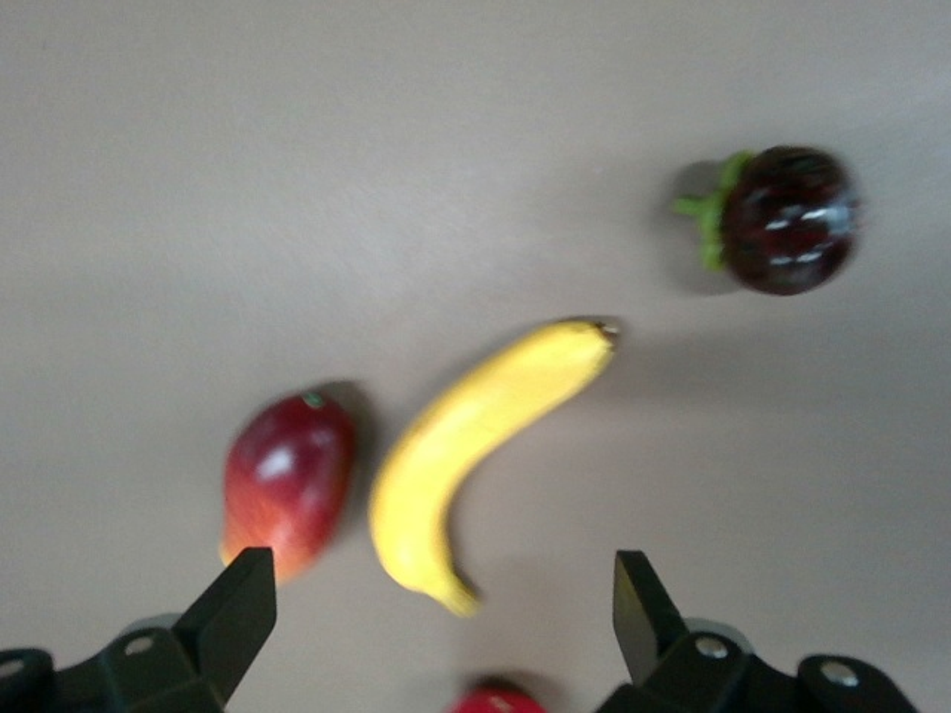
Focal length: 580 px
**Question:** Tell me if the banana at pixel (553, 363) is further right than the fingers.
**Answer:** yes

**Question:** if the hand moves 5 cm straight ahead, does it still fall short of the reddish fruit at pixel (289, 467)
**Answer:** yes

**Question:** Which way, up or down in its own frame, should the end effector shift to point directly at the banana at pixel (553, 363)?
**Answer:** up

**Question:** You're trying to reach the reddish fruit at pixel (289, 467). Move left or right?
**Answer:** left

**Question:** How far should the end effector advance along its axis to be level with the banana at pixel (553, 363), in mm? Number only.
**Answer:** 114

